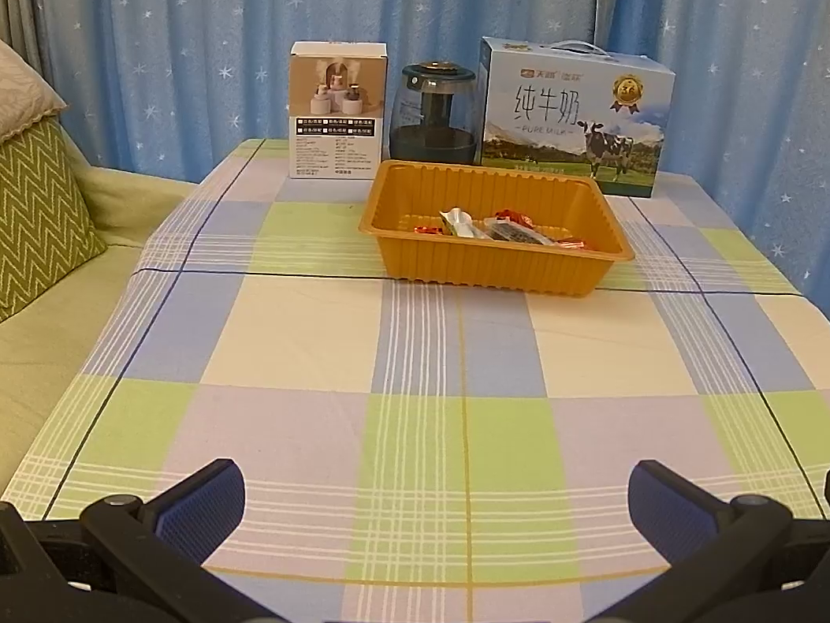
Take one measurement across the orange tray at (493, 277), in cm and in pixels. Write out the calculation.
Real span ≈ 27.2 cm
Edge pixels: (362, 215), (628, 241)
Span in the image = √((628 - 362)² + (241 - 215)²) = 267 px
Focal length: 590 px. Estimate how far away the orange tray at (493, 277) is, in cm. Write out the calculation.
Distance = focal length × real span / span in the image = 590 × 27.2 / 267 = 60.1 cm
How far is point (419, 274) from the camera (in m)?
0.599
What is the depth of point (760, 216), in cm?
101.4
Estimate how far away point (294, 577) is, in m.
0.332
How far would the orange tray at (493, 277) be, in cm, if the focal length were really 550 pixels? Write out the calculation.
Distance = focal length × real span / span in the image = 550 × 27.2 / 267 = 56.0 cm
